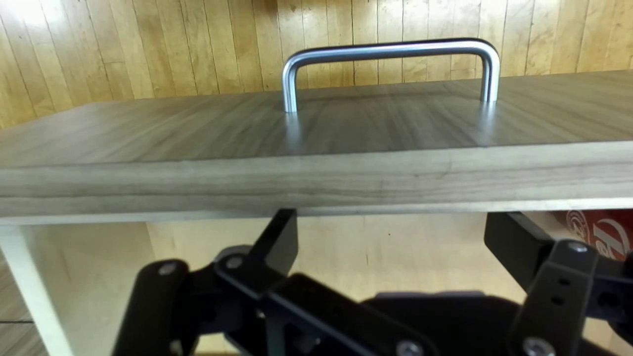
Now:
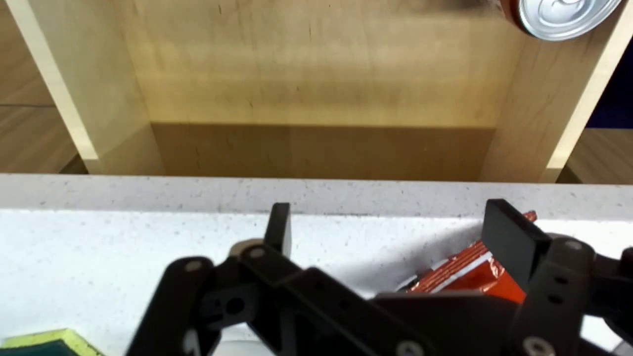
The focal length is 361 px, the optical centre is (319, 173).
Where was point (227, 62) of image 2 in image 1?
hidden
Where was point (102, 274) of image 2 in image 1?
out of view
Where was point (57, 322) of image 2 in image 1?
out of view
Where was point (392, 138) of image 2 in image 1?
out of view
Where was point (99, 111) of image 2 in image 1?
out of view
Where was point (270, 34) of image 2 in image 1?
[321, 265]
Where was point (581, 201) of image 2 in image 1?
out of view
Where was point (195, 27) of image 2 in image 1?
hidden
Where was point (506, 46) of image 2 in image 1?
hidden
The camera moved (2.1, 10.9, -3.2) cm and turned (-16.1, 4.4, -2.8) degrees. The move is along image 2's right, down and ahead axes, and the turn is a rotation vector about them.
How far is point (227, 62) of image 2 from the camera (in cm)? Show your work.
Match in image 1: hidden, so can't triangulate
Depth by eye ≈ 32.1 cm
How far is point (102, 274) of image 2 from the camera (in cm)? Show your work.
Match in image 1: out of view, so can't triangulate
Depth by eye ≈ 26.2 cm
